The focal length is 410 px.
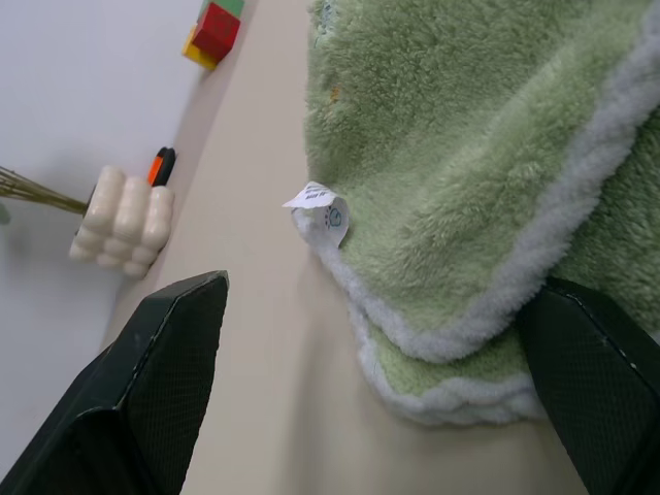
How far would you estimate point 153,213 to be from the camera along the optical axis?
438mm

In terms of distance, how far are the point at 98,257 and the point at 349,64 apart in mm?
423

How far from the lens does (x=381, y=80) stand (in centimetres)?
10.8

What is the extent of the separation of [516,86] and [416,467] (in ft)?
0.291

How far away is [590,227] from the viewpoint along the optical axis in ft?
0.250

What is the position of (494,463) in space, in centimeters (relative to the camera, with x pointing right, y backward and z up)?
(3.4, -8.3, -4.4)

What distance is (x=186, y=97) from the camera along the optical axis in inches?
23.34

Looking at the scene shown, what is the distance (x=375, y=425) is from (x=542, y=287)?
61 millimetres

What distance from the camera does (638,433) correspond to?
0.193ft

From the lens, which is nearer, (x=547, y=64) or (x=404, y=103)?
(x=547, y=64)

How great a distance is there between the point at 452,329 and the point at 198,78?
61.0 centimetres

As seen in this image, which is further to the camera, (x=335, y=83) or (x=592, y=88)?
(x=335, y=83)

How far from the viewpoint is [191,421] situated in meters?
0.075

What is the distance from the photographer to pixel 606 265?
0.249ft

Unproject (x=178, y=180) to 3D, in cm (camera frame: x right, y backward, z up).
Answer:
(-17.8, -47.9, 8.1)

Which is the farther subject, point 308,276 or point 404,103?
point 308,276

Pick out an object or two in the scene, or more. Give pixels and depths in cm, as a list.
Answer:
- small white label (322, 211): 12.5 cm

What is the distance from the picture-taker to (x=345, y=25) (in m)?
0.106
